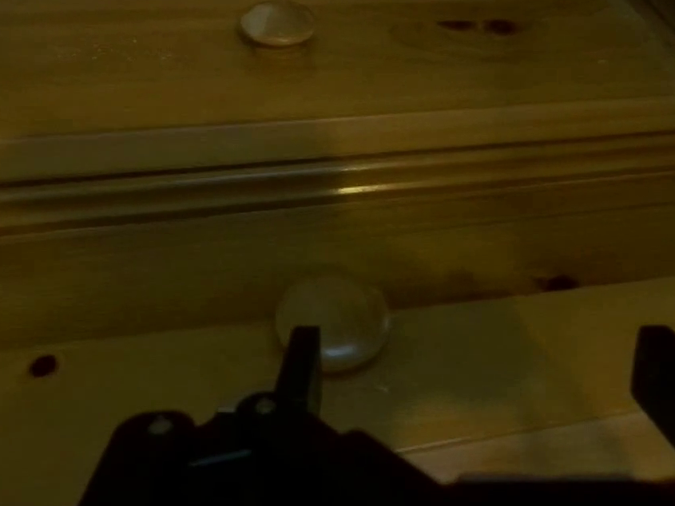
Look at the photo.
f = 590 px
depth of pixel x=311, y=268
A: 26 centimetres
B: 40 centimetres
A
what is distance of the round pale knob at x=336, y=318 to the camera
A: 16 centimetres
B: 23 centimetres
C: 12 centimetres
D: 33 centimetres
B
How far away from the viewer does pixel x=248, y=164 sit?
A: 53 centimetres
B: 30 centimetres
B
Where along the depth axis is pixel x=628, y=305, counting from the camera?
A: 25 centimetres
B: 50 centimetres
A
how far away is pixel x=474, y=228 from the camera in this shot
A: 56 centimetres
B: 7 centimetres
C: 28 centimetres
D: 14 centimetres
C
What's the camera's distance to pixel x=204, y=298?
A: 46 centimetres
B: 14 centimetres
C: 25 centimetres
C
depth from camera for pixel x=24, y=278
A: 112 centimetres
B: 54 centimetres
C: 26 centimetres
C
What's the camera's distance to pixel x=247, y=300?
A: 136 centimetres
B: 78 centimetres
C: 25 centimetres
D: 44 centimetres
C
